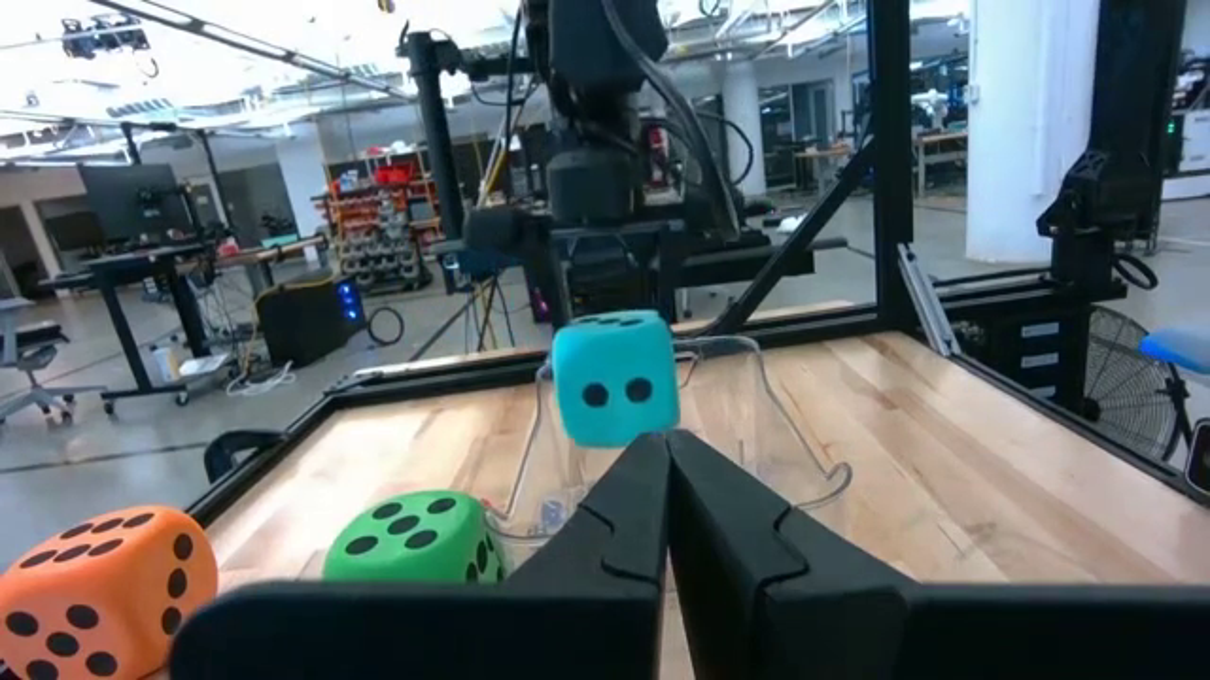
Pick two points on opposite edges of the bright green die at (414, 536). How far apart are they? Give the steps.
True size ≈ 8.1 cm
Edge pixels: (339, 536), (490, 536)
Size in the image = 490 − 339 = 151 px
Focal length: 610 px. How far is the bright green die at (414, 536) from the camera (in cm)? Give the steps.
Distance = focal length × true size ÷ size in the image = 610 × 8.1 ÷ 151 = 32.7 cm
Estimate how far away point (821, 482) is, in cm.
45.8
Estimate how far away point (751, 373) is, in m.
0.57
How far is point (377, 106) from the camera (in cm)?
513.9
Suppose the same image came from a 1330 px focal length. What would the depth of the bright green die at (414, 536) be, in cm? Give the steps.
Distance = focal length × true size ÷ size in the image = 1330 × 8.1 ÷ 151 = 71.3 cm
